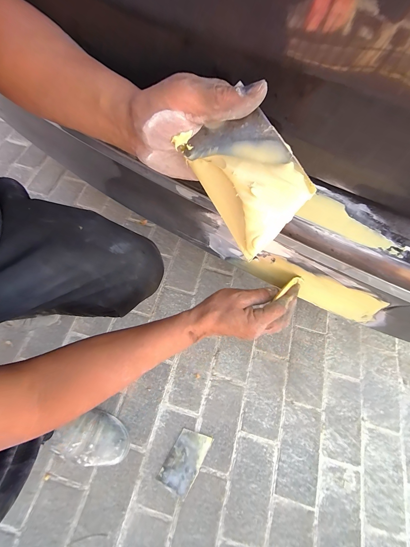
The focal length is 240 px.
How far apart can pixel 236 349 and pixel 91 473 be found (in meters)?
0.430

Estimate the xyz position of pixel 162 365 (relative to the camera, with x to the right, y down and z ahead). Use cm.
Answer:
(-11.2, 24.2, 62.8)

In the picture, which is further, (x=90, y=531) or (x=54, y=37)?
(x=90, y=531)

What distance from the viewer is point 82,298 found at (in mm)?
398

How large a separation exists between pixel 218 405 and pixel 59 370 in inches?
16.92

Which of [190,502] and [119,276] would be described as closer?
[119,276]

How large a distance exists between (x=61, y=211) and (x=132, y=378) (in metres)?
0.314

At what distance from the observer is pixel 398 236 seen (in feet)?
0.826

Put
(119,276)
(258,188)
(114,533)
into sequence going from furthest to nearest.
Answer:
(114,533)
(119,276)
(258,188)

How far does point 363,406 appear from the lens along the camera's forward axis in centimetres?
61.7

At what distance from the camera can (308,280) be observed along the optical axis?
14.15 inches

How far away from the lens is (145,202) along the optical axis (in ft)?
1.345

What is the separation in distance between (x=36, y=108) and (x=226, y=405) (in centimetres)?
67.3

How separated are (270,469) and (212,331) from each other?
0.445m

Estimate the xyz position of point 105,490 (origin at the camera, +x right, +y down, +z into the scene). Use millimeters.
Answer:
(-217, 470, 514)

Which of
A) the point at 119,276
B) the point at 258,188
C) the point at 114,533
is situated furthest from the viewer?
the point at 114,533

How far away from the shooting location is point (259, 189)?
18.5 cm

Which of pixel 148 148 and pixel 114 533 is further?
pixel 114 533

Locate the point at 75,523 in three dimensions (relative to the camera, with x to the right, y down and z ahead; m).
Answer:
(-0.269, 0.518, 0.492)

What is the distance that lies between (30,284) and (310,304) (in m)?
0.681

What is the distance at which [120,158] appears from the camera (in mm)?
324

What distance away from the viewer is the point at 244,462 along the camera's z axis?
0.558 meters

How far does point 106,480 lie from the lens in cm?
52.2
